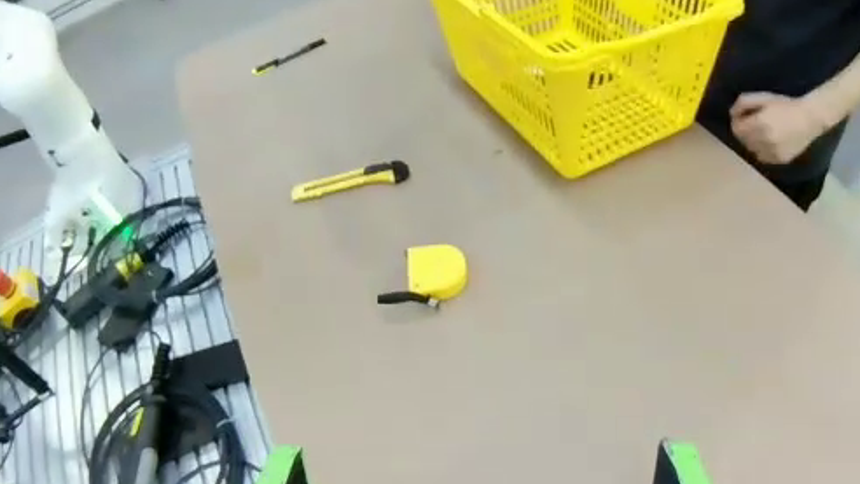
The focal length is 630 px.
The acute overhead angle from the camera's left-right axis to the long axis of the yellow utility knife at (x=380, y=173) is 4 deg.
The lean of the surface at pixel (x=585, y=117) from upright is 9 deg.
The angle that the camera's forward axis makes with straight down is 43 deg.
